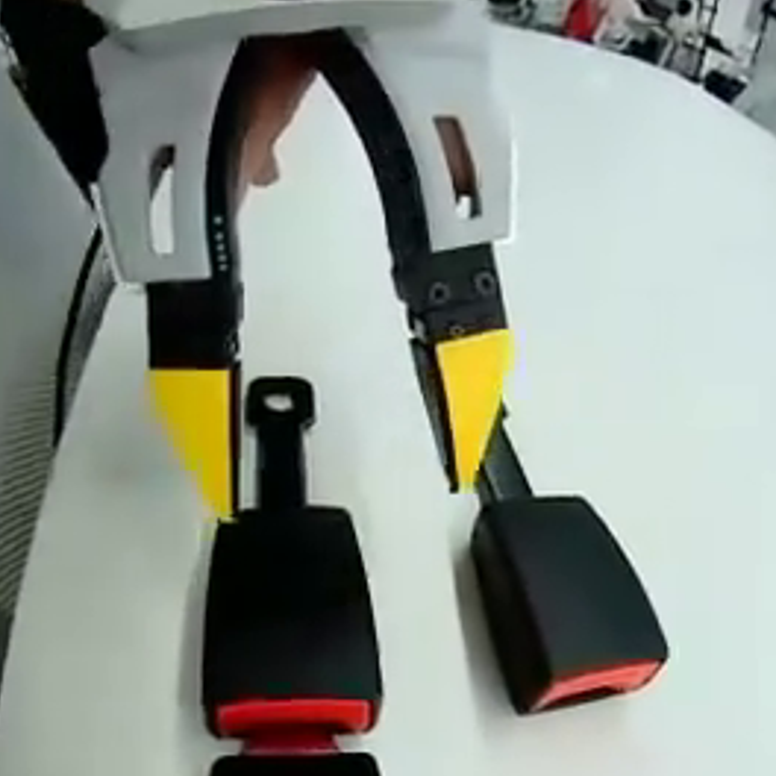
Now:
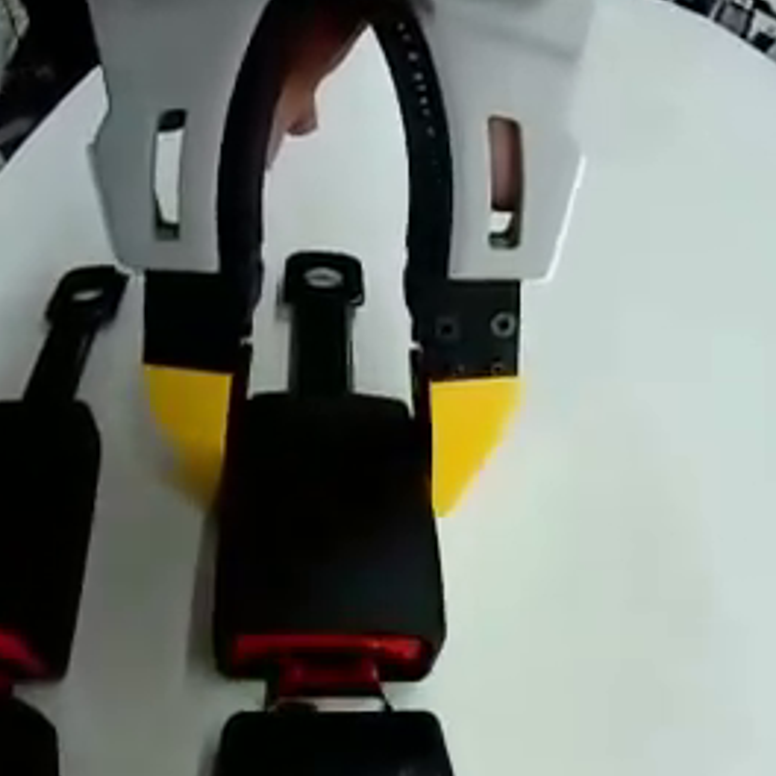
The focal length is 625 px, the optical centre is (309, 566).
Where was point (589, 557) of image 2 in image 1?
[690, 609]
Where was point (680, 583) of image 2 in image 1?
[748, 621]
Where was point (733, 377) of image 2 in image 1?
[760, 455]
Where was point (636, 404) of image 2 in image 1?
[700, 487]
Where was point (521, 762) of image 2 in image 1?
[674, 757]
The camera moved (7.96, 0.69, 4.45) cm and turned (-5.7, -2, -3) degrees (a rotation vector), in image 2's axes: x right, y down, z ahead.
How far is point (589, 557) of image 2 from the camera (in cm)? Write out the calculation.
Match in image 1: (690, 609)
Lens distortion: too large to triangulate
Estimated depth ≈ 17.2 cm
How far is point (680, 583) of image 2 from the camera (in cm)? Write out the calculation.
Match in image 1: (748, 621)
Lens distortion: too large to triangulate
Estimated depth ≈ 17.0 cm
